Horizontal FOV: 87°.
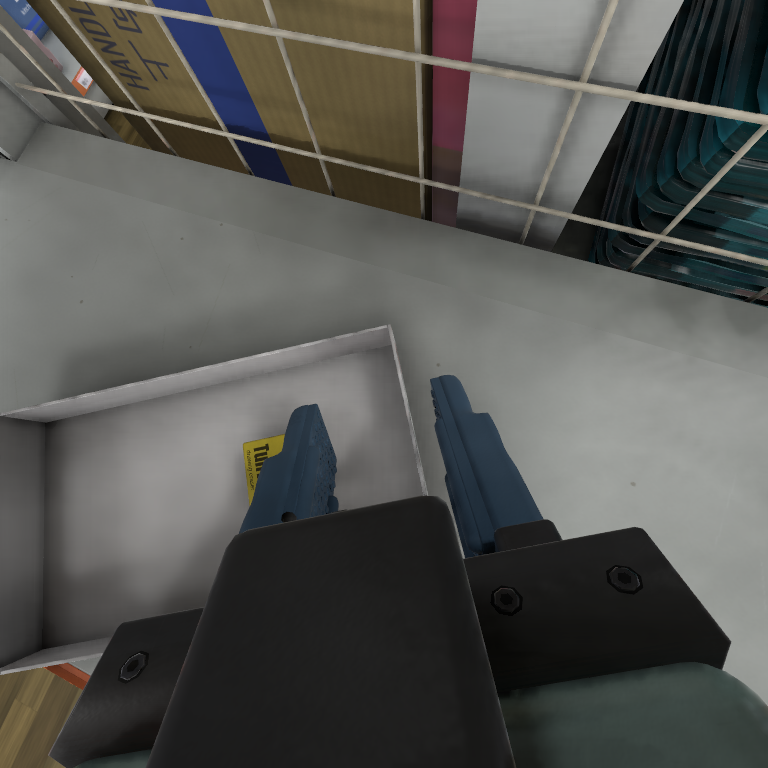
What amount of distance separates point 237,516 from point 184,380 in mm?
73

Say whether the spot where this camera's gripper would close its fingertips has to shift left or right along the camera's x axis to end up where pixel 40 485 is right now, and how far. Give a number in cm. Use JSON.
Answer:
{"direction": "left", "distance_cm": 18.0}

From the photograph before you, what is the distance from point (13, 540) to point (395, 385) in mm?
198

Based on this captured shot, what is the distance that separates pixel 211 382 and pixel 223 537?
78 mm

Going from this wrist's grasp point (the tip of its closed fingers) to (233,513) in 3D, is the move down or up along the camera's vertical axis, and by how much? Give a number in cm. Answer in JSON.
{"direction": "down", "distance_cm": 5.0}

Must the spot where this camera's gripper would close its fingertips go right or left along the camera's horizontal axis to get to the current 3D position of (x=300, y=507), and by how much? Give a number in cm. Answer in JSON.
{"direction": "left", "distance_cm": 2.1}

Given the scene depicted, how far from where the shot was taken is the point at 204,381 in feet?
0.684

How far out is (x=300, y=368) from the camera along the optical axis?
0.213 m

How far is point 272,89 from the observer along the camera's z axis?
10.23 inches

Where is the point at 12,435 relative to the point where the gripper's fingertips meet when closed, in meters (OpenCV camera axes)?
(-0.187, 0.012, 0.046)

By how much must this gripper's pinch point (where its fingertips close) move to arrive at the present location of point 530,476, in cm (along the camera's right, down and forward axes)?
(7.0, 2.9, 3.1)

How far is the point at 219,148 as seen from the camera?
34.2 centimetres

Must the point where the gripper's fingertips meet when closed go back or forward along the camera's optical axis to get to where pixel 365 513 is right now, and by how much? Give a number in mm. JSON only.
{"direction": "back", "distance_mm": 104}

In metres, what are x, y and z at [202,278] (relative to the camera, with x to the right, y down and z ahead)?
(-0.106, -0.061, 0.234)

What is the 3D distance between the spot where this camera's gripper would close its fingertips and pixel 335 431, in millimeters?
52

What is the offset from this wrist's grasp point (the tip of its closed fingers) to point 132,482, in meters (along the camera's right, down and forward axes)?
(-0.130, 0.037, 0.051)

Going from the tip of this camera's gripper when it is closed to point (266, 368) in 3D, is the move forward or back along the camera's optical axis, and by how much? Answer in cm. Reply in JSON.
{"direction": "forward", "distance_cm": 5.0}

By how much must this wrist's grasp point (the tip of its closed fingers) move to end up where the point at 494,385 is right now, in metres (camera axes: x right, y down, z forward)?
(0.056, -0.014, 0.043)

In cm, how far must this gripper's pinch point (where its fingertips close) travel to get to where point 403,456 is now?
4.5

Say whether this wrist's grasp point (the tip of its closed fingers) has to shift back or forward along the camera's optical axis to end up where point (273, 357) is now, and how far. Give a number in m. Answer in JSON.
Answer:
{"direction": "forward", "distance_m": 0.037}
